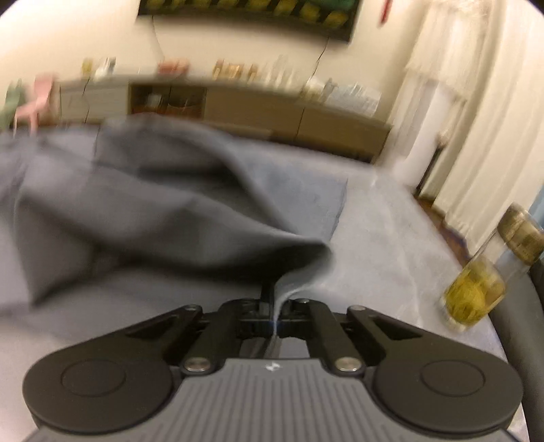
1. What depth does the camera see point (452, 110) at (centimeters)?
Approx. 125.7 cm.
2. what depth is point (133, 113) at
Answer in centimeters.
Approx. 130.9 cm.
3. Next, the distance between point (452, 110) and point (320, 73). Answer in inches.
Approx. 38.2 in.
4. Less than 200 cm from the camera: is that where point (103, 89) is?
Yes.
